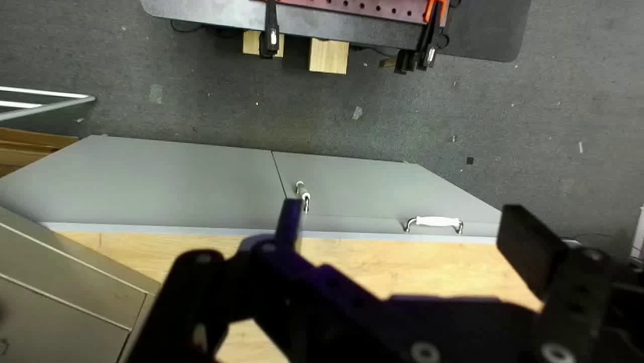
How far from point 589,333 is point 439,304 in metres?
0.032

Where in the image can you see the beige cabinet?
(65, 297)

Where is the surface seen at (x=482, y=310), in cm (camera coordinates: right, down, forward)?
(4.2, 3.3, 9.7)

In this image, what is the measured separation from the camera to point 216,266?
11.3 centimetres

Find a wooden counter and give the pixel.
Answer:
(403, 267)

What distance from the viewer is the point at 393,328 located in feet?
0.256

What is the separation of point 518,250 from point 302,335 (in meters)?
0.094

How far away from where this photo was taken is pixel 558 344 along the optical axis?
7.2 centimetres

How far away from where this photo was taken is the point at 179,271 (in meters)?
0.108

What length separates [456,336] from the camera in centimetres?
8.6

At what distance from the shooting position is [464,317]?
9.3 cm

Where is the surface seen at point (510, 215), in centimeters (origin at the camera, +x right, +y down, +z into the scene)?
(7.5, 1.3, 14.9)

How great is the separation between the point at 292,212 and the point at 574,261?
97mm

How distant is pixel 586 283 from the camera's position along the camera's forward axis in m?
0.096

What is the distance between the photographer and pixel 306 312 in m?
0.088
